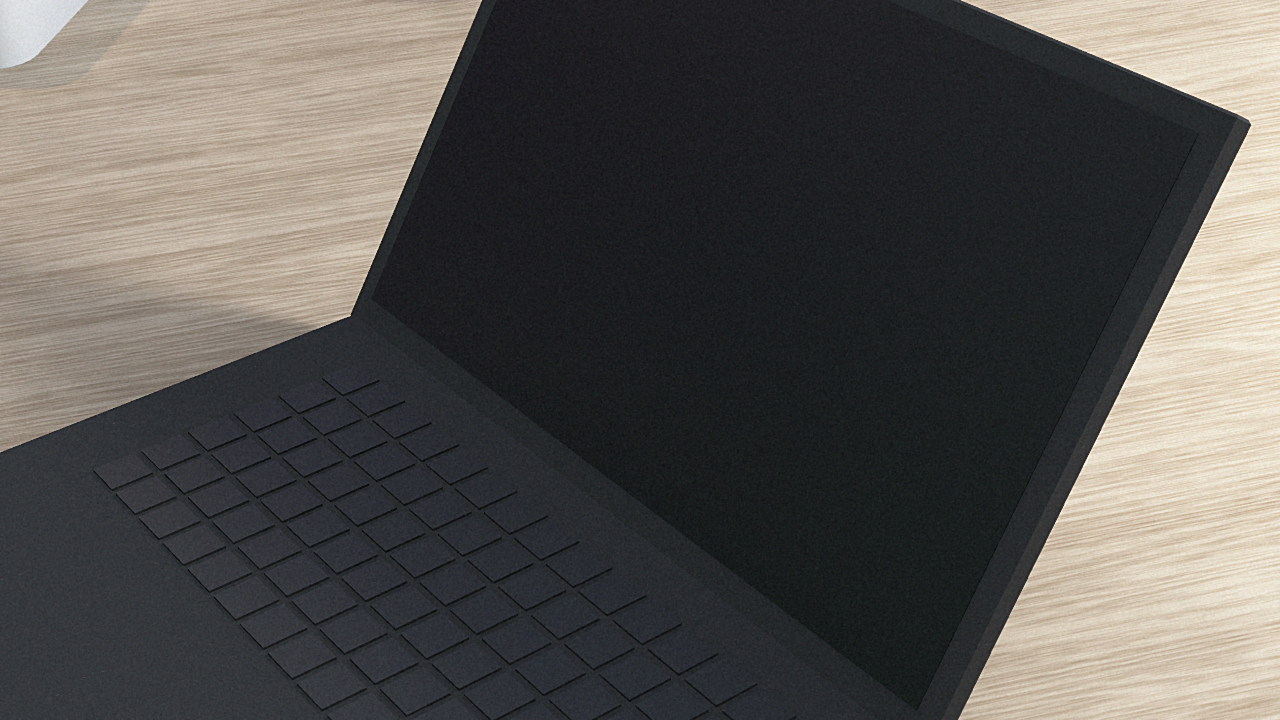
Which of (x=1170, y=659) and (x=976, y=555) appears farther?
(x=1170, y=659)

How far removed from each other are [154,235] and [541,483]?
0.933 ft

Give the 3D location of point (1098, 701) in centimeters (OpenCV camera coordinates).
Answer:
(14.3, 10.6, 66.7)

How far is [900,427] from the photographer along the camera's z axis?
0.66m

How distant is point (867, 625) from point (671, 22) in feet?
0.77

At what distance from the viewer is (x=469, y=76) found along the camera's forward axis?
0.84m

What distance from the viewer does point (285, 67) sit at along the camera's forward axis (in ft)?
3.61

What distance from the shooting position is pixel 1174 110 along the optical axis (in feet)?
2.00

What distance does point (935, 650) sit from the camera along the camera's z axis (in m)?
0.64

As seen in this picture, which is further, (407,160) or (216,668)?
(407,160)

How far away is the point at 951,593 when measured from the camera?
0.64 metres

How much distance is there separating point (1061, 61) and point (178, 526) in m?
0.34

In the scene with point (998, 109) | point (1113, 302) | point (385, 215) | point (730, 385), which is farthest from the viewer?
point (385, 215)

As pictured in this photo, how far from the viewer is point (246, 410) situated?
2.641ft

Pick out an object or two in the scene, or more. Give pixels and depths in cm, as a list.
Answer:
- laptop (643, 389): 74.0 cm

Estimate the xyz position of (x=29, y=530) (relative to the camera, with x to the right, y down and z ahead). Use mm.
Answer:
(-213, 60, 748)

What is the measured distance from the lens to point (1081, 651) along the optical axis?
687 mm

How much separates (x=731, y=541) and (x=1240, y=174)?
37.9cm
